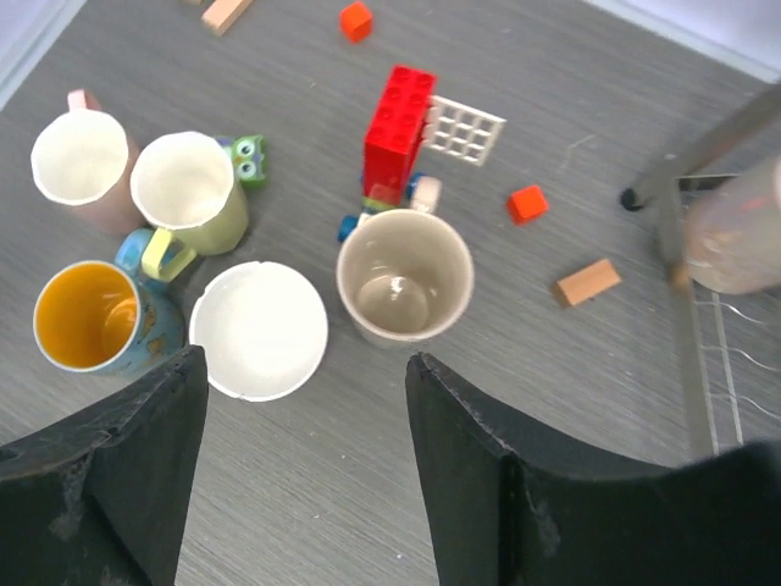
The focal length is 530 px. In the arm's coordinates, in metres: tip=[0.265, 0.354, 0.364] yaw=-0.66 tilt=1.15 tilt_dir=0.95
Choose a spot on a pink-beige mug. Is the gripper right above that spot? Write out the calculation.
Pink-beige mug: pixel (83, 151)
Spot straight below the gripper: (340, 421)
Gap right in the picture ≈ -0.206 m
Gap up in the picture ≈ 0.213 m
Picture right, in the arm's axes = (cos(yaw), sin(yaw)) = (cos(-0.66), sin(-0.66)) = (0.790, -0.613)
Picture up, in the arm's axes = (-sin(yaw), cos(yaw)) = (0.613, 0.790)
Move = gap right · picture right + gap up · picture up = -0.206 · (0.790, -0.613) + 0.213 · (0.613, 0.790) = (-0.032, 0.295) m
Target = tip + move = (0.265, 0.354) + (-0.032, 0.295) = (0.233, 0.649) m
Distance to move = √((-0.032)² + 0.295²) = 0.297 m
Lined up (within 0.02 m)? 0.297 ≥ 0.02, so no
